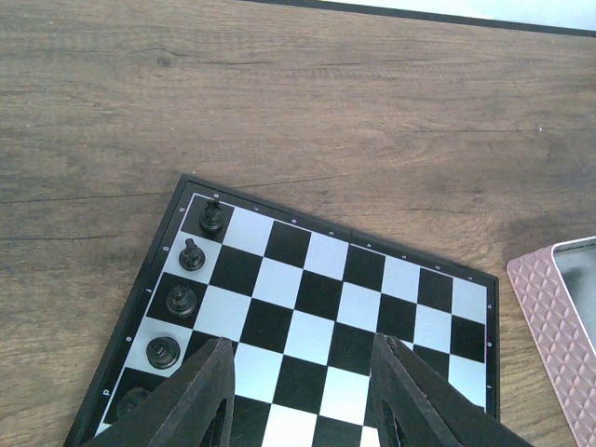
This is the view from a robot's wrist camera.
Between the spot at pixel (144, 84) and the spot at pixel (161, 277), the greater distance from the camera belongs to the spot at pixel (144, 84).
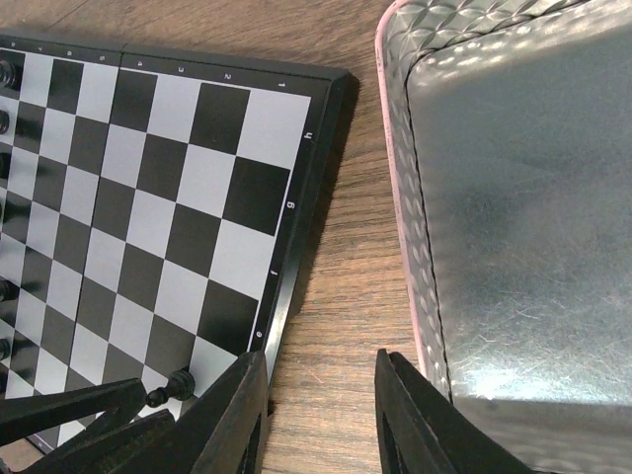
Between the spot at pixel (385, 248) and the spot at pixel (160, 133), the greater distance from the camera belongs to the spot at pixel (160, 133).
